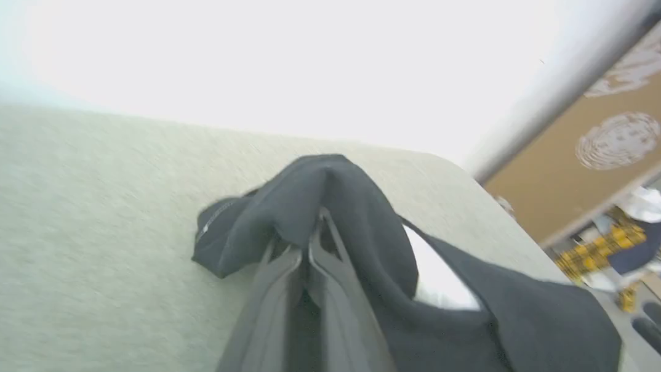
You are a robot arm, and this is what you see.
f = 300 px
<question>In the actual world, point column 184, row 232 is how far from point column 218, row 112 (inches)? Answer in JSON.</question>
<answer>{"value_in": 12.4}</answer>
<question>In the actual world, point column 410, row 143 is how far from point column 428, row 143 (inches)? Answer in JSON.</question>
<answer>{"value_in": 2.6}</answer>
<question>In the actual world, point column 592, row 25 is how far from point column 55, row 52 (inches)? Answer in JSON.</question>
<answer>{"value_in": 39.0}</answer>
<question>In this photo, does point column 218, row 112 lie less than 11 in from the point the shot was taken from? Answer in JSON.</question>
<answer>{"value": false}</answer>
<question>Tell me how far into the scene point column 184, row 232 sits, measured from the camera. Use inches. Answer in JSON.</question>
<answer>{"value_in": 8.5}</answer>
<question>How far does the camera sit from point column 55, row 52 (inches)? Answer in JSON.</question>
<answer>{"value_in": 12.8}</answer>
<question>Estimate the distance from the camera to point column 592, row 25. Use inches. Answer in JSON.</question>
<answer>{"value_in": 25.8}</answer>
